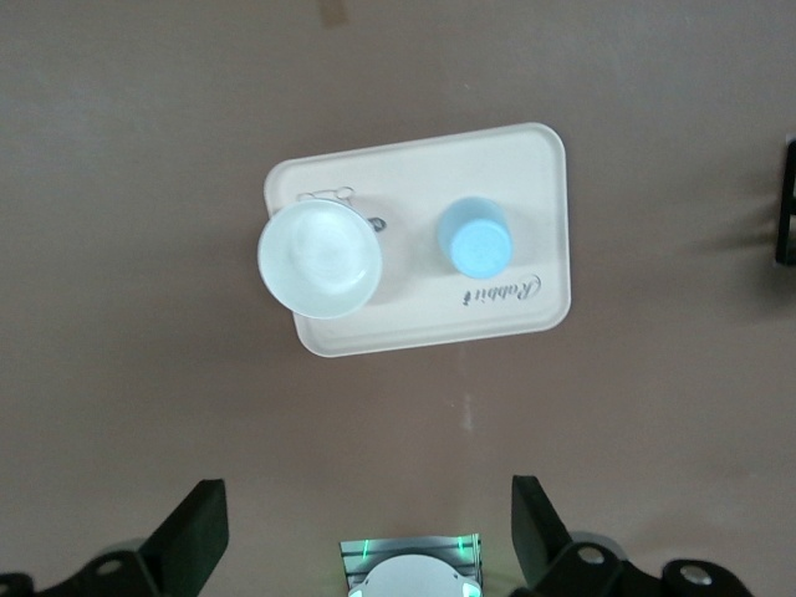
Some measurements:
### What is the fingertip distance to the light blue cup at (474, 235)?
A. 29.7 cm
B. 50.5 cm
A

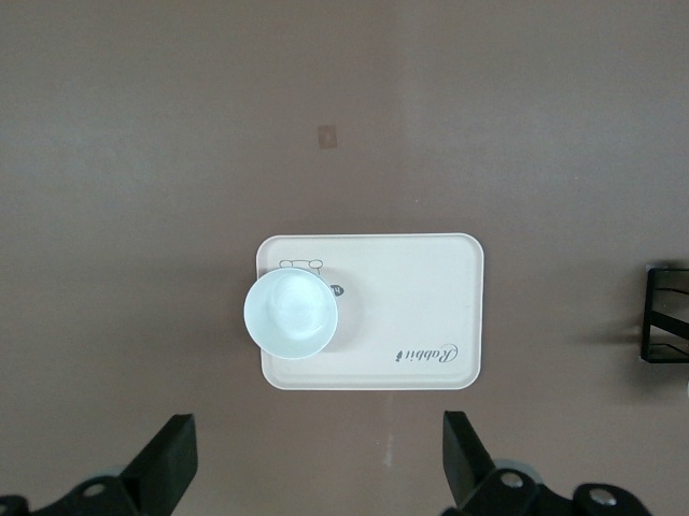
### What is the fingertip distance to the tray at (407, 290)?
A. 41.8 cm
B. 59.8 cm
A

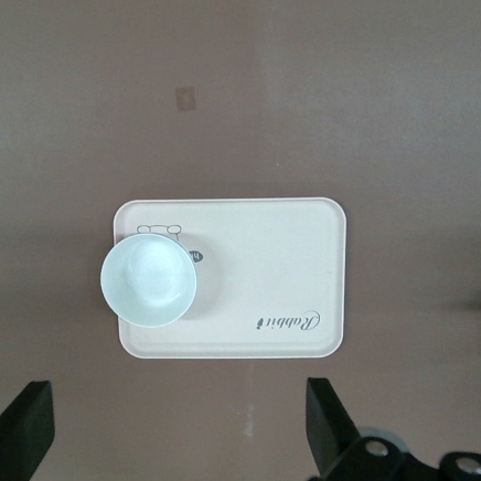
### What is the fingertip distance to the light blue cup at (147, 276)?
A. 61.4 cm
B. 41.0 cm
B

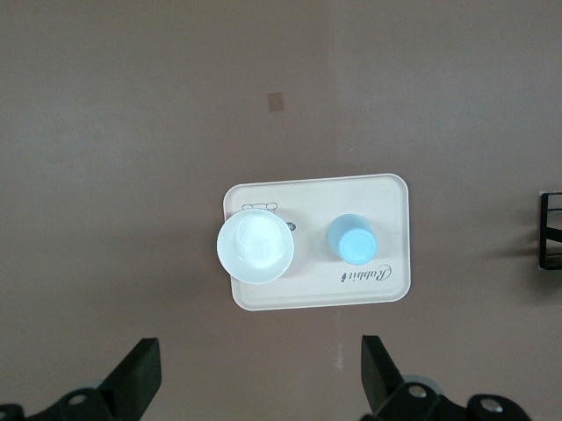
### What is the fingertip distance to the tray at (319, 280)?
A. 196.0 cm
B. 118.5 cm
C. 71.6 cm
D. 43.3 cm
D

